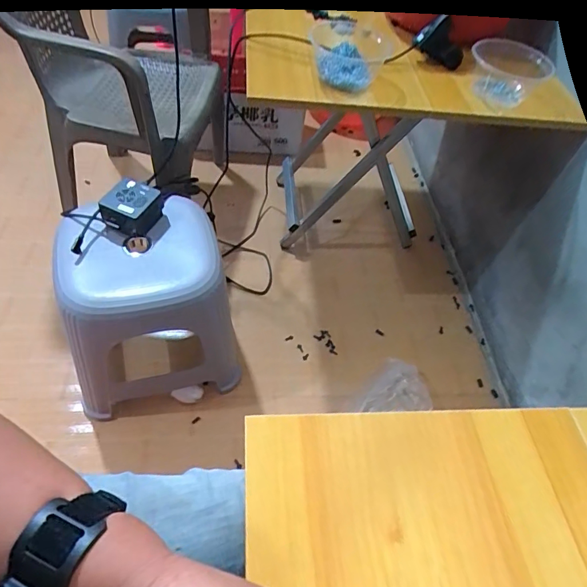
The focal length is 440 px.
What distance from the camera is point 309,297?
3.454ft

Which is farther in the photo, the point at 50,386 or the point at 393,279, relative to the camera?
the point at 393,279

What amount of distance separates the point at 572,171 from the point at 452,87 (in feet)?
0.829

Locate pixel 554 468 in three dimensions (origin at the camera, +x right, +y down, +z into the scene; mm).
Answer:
(215, 144, 363)

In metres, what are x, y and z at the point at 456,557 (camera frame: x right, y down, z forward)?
(0.116, 0.189, 0.315)

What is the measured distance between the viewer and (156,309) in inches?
26.07

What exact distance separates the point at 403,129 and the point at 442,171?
39.5 cm

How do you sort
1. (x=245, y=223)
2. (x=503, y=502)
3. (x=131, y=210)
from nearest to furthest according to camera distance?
(x=503, y=502) < (x=131, y=210) < (x=245, y=223)

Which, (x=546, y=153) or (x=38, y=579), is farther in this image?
(x=546, y=153)

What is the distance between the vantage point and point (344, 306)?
104.7 centimetres

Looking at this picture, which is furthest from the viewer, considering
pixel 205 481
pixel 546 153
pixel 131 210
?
pixel 546 153

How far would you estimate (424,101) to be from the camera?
27.85 inches

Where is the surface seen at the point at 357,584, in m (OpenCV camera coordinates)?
(0.043, 0.196, 0.297)

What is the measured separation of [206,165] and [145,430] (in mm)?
890

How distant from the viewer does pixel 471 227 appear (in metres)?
1.089

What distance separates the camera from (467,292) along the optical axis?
1.076m

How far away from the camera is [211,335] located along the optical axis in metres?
0.761

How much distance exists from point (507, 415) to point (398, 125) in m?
0.667

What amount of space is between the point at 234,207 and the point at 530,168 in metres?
0.743

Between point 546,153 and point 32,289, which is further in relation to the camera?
point 32,289

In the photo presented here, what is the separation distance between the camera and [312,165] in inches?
51.05

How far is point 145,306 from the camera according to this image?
2.147ft

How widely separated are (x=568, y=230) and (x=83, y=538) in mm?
837
